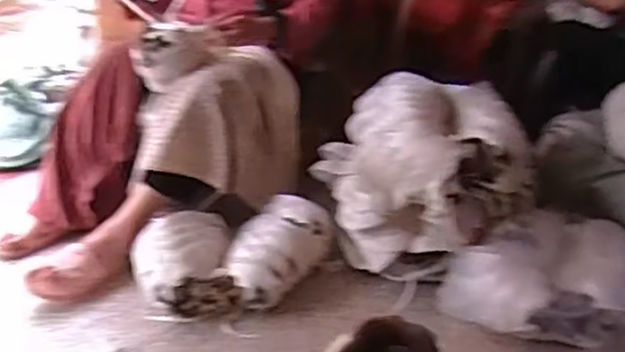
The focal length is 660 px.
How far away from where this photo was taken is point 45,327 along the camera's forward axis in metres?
1.247

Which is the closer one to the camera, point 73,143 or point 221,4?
point 73,143

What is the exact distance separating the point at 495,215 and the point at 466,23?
30.39 inches

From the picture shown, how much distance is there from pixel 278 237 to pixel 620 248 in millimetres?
645

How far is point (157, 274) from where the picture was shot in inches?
48.98

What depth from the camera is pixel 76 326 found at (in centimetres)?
125.1

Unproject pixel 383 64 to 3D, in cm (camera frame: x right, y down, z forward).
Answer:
(23.4, -36.5, 218.1)

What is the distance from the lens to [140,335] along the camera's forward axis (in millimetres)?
1214

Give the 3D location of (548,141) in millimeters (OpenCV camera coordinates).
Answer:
(561, -83, 1578)

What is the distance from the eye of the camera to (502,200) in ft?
4.421

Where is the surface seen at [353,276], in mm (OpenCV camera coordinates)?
(85, 207, 1376)

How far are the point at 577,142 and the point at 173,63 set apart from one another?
91.0cm

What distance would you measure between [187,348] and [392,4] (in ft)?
4.312

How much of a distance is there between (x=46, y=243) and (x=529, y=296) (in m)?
1.008

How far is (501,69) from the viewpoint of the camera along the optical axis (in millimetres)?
1869

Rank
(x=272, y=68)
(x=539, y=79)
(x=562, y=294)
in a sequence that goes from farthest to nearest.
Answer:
(x=539, y=79)
(x=272, y=68)
(x=562, y=294)

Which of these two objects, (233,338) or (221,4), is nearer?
(233,338)

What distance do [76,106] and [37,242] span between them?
30.9cm

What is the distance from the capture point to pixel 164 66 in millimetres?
1383

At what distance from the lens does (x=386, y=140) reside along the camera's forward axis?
4.307 ft

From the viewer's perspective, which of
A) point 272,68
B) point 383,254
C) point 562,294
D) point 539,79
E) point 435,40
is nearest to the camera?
point 562,294

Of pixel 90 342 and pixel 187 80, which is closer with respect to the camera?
pixel 90 342

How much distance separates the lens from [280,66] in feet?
4.889
